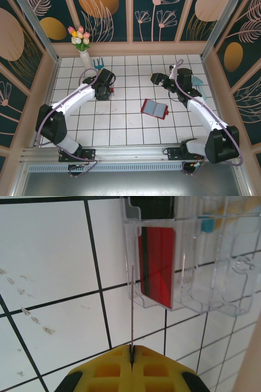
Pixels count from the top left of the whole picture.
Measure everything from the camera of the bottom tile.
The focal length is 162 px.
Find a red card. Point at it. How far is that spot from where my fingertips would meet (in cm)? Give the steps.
Where the fingertips would meet: pixel (132, 353), depth ≈ 9.4 cm
Red card: pixel (159, 265), depth ≈ 17.5 cm
Forward = object depth - fingertip depth = 17.5 - 9.4 = 8.1 cm
Right of the fingertips ≈ 3.1 cm
Down from the fingertips ≈ -6.6 cm
Distance = sqrt(forward^2 + right^2 + down^2) = sqrt(8.1^2 + 3.1^2 + (-6.6)^2) = 10.9 cm
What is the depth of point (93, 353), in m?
0.23
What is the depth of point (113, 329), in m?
0.23
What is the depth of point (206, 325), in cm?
33.3
